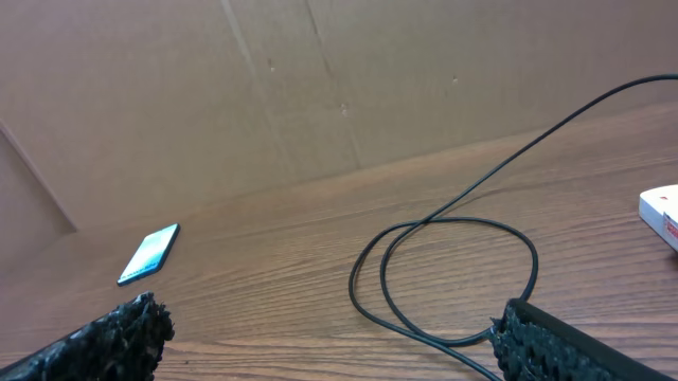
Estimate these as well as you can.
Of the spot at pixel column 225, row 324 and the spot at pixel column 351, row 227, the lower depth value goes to the spot at pixel column 225, row 324.
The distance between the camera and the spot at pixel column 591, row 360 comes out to 6.3 centimetres.
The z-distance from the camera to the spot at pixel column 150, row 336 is 8.6 centimetres.
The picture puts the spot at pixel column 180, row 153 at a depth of 73.5 centimetres.
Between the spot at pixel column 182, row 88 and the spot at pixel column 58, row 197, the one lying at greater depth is the spot at pixel column 58, row 197.
